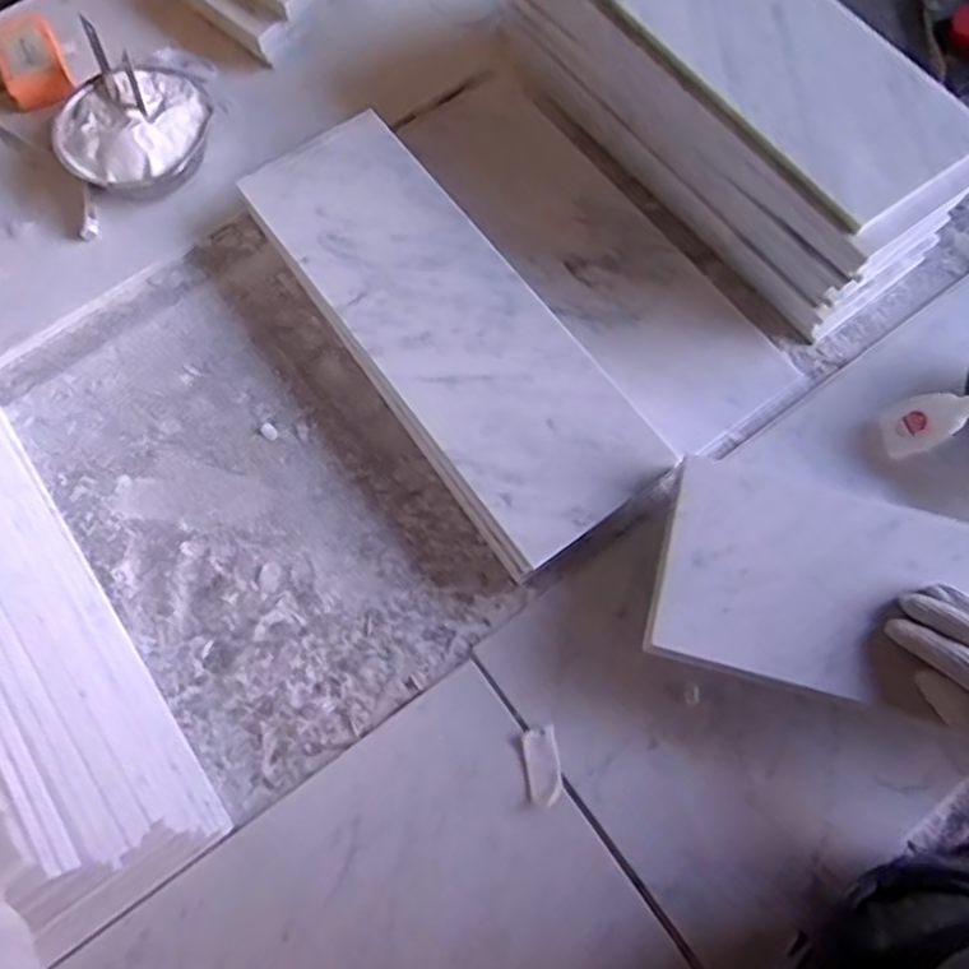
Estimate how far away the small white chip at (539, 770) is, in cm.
59.2
